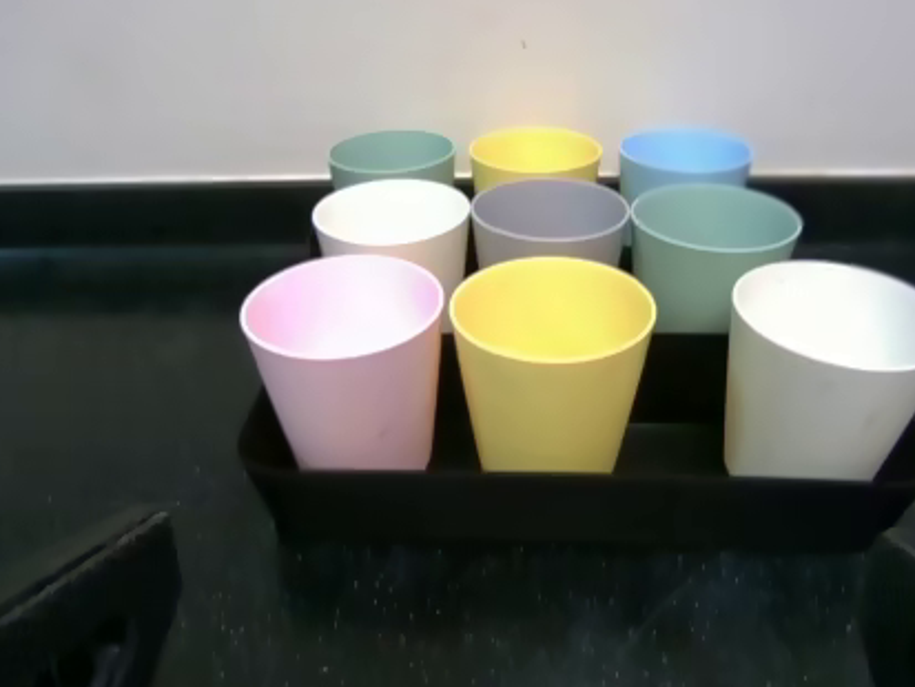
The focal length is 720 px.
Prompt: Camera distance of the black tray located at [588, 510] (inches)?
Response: 10.6 inches

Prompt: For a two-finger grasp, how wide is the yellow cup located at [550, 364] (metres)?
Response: 0.065 metres

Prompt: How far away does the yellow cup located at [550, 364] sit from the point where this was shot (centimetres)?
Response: 23.7 centimetres

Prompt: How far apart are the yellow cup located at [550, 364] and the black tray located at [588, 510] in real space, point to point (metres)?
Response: 0.067 metres

